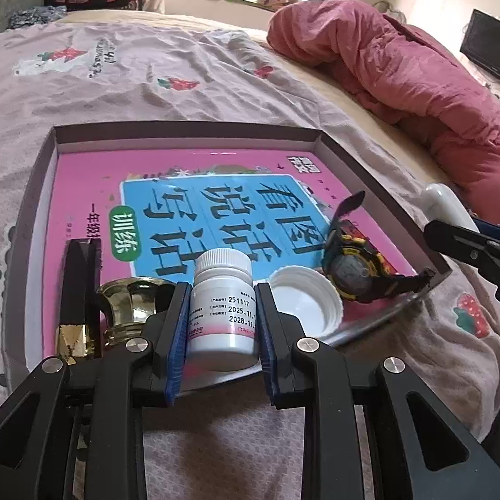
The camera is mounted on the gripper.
**Question:** Pick the loose white screw cap seen at (304, 302) as your reference: is the black-and-gold stick seen at (78, 293) to the left or to the right in the frame?
**Answer:** left

**Question:** Direction check: does moving the black-and-gold stick seen at (78, 293) to the black-and-yellow wristwatch seen at (355, 270) mean going left or right in the image?
**Answer:** right

**Question:** Horizontally, relative to the black-and-gold stick seen at (78, 293), is the small white plastic pill bottle seen at (223, 307) left or right in the picture?
**Answer:** right

**Question:** In the wrist camera image, does the shallow grey cardboard tray seen at (184, 130) need to be moved right or left to be at the black-and-yellow wristwatch seen at (355, 270)?
**Answer:** right

**Question:** Given a 10 mm finger opening, is the small white plastic pill bottle seen at (223, 307) too wide? Return a boolean.
**Answer:** true

**Question:** Which way does the shallow grey cardboard tray seen at (184, 130) have to go in the picture to reach the loose white screw cap seen at (304, 302)? Up or down?
**Answer:** down

